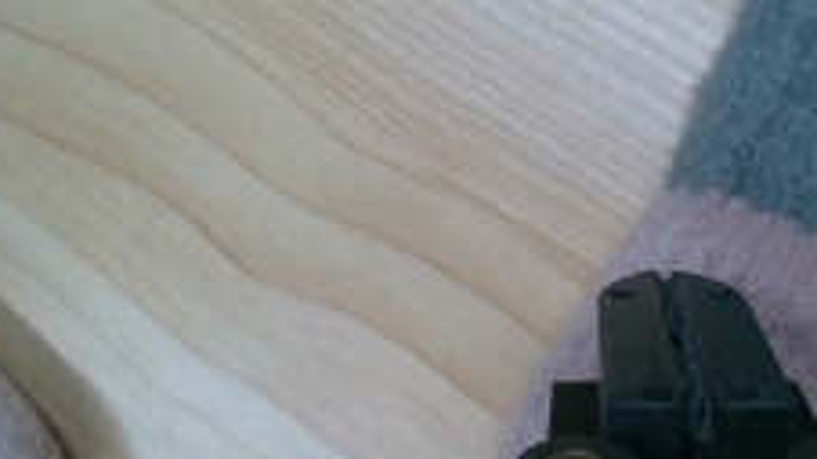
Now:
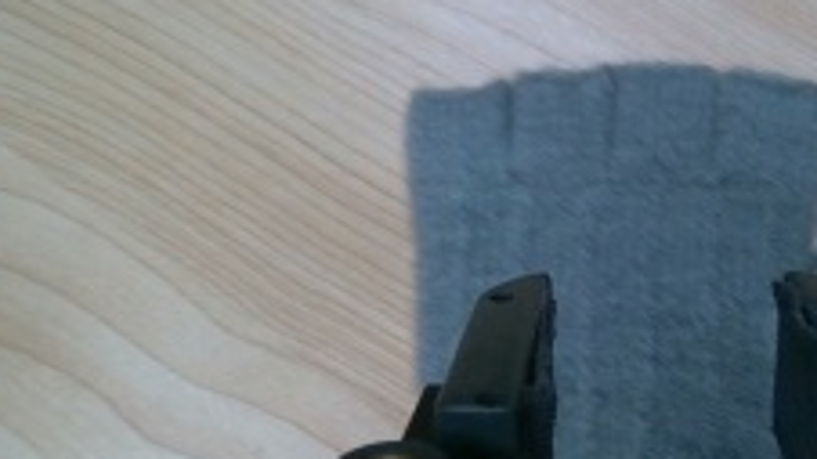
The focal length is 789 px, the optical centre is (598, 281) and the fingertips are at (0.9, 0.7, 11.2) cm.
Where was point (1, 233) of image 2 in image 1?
[68, 14]
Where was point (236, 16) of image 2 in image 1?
out of view
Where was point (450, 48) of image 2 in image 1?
out of view
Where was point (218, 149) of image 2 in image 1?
out of view
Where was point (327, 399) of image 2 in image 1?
[474, 234]
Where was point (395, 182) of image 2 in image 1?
out of view
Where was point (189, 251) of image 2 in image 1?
[302, 47]
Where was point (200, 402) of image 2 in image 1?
[313, 231]
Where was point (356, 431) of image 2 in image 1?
[511, 277]
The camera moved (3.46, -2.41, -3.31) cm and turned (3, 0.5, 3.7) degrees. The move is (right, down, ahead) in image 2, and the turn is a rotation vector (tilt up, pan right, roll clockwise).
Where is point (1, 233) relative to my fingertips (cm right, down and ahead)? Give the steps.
Match in image 1: (68, 14)
Lens distortion: small
Corrected for the turn = (68, 14) rotated by (-3, -0.5, -3.7) degrees = (51, 92)
Parallax in y = 92 - 233 = -141 px
Pixels from centre = 92 - 281 = -189 px
Depth = (focal length × move down - pixels from centre × move ahead) / parallax = (789 × (-2.41) - (-189) × (-3.31)) / (-141) = (-1901.49 - 625.59) / (-141) = -2527.08 / (-141) = 17.9 cm
Right of the camera ≈ -13.7 cm
Down from the camera ≈ -1.1 cm
Offset = (right, down, depth) - fingertips = (-13.7, -1.1, 17.9) - (0.9, 0.7, 11.2) = (-14.6, -1.8, 6.7) cm
Is that point where the fingertips would close? no
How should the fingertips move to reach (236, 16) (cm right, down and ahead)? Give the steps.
Match in image 1: out of view, so can't triangulate
Depth by eye ≈ 18.7 cm
Right of the camera = (x - centre x) × depth / focal length = (236 - 598) × 18.7 / 789 = -8.6 cm
Down from the camera = (y - centre y) × depth / focal length = (16 - 281) × 18.7 / 789 = -6.3 cm
Offset = (right, down, depth) - fingertips = (-8.6, -6.3, 18.7) - (0.9, 0.7, 11.2) = (-9.5, -7.0, 7.5) cm
Is that point where the fingertips would close? no
